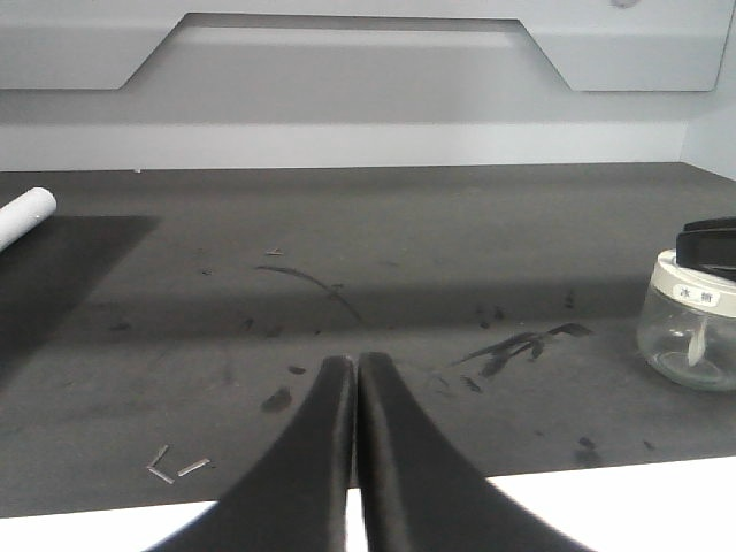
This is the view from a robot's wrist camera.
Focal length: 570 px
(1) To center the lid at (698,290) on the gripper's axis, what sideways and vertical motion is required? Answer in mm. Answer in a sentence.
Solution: Move 231mm to the right and 93mm down.
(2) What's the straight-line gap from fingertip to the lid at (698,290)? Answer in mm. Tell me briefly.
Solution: 344mm in a straight line.
